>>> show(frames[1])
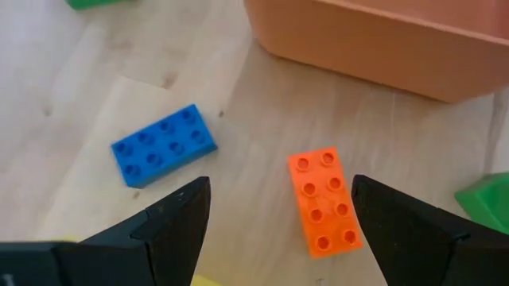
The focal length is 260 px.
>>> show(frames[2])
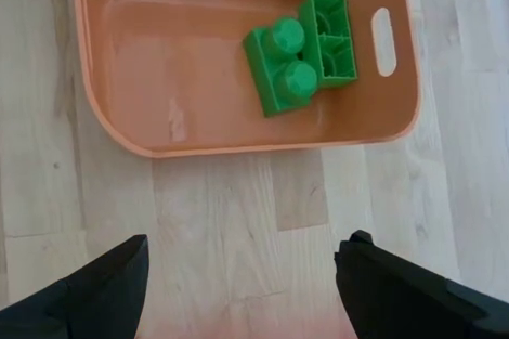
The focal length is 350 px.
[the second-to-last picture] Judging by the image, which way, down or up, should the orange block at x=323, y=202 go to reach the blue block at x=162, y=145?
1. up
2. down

1

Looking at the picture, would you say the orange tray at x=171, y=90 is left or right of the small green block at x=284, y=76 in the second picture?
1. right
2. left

2

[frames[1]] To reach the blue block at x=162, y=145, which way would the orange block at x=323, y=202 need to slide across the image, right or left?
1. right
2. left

2

